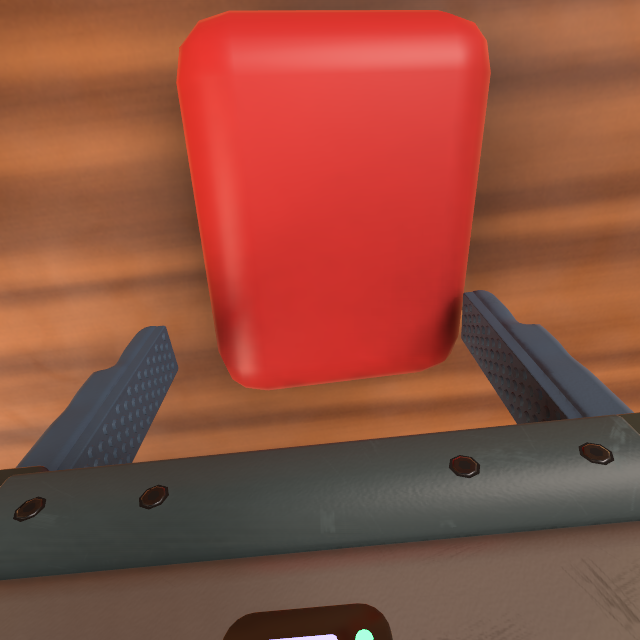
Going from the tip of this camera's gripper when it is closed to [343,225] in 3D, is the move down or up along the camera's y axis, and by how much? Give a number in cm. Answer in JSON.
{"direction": "up", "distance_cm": 3.5}

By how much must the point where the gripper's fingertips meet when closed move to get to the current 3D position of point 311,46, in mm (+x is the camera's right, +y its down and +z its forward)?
(-1, -80, -46)

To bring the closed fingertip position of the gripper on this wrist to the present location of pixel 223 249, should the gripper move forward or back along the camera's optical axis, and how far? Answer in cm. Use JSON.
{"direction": "back", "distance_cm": 2.5}

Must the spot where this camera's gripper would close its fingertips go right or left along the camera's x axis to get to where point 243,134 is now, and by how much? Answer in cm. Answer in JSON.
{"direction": "left", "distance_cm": 2.0}

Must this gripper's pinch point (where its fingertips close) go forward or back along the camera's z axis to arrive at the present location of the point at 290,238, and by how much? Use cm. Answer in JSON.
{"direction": "back", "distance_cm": 2.6}

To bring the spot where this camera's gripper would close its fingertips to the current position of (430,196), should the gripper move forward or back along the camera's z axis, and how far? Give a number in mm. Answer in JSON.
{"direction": "back", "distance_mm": 24}

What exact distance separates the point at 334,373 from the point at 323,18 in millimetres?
115

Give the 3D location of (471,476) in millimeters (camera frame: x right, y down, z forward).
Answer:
(23, 24, 66)

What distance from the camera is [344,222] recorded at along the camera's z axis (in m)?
0.139

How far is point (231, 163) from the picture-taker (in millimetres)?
127

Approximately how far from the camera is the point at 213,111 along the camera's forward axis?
12.1 cm

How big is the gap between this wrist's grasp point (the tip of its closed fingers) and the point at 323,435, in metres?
0.104

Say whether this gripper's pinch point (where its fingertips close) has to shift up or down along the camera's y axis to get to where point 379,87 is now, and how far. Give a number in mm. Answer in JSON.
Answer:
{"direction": "up", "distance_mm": 72}

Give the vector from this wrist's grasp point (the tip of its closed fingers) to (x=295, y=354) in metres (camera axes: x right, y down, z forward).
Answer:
(-0.007, 0.008, -0.007)

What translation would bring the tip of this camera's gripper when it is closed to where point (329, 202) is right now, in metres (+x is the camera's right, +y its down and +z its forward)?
(0.005, -0.042, -0.029)

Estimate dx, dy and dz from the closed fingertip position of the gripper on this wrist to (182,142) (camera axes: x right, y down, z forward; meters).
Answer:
(-0.055, -0.078, 0.012)

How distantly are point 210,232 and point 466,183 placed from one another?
86 mm

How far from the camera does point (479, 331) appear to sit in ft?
0.472

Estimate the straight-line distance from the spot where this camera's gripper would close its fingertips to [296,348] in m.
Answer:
0.012

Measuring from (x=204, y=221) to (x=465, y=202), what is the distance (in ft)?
0.287
